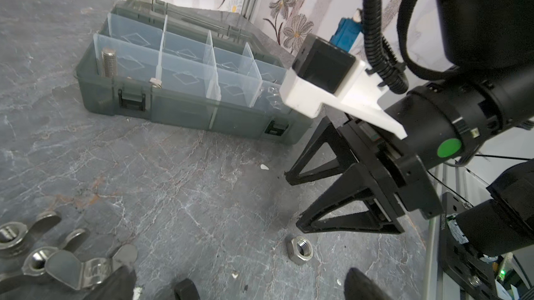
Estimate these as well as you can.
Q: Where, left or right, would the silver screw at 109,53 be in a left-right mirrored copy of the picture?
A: Right
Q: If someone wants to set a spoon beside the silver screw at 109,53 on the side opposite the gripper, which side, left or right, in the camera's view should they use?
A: Left
